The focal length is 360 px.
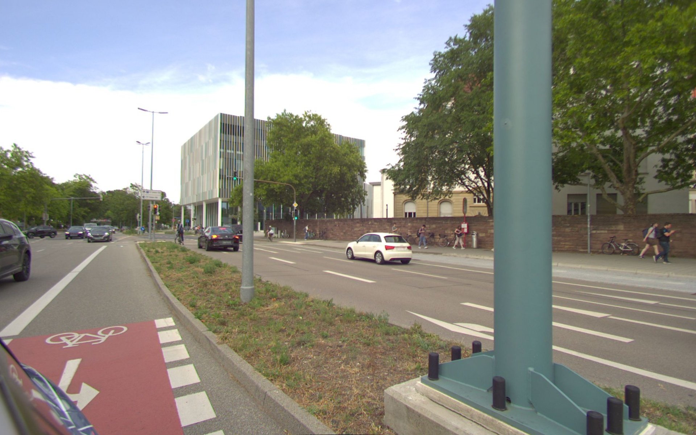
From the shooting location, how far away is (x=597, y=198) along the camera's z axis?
94.7ft

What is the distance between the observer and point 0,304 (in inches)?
267

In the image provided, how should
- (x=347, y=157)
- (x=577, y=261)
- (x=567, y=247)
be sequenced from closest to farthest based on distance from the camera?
1. (x=577, y=261)
2. (x=567, y=247)
3. (x=347, y=157)

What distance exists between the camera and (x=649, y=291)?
33.1 ft

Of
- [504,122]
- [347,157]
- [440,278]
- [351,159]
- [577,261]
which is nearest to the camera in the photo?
[504,122]

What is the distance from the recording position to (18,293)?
789 cm

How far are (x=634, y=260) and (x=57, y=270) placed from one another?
2375cm

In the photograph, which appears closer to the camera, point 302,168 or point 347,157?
point 302,168

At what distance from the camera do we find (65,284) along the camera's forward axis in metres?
9.04

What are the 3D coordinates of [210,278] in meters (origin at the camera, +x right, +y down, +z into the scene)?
(-3.43, 1.56, 9.36)

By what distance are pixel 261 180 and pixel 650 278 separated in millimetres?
34004

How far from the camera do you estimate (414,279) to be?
11.5m

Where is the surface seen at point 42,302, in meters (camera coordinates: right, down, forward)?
(-5.76, 1.60, 6.94)

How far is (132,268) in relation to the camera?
12.2 meters

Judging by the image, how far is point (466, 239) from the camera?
2652 cm

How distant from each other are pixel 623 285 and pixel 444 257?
10271 millimetres

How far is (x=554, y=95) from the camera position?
79.9 inches

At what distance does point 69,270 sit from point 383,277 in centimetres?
1030

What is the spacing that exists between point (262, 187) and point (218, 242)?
20756 mm

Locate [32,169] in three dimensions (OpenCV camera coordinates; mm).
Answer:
(-44281, -6499, 51576)

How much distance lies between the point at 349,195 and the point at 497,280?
35673 mm

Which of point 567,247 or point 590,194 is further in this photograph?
point 590,194

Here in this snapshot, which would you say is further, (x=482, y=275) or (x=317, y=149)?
(x=317, y=149)
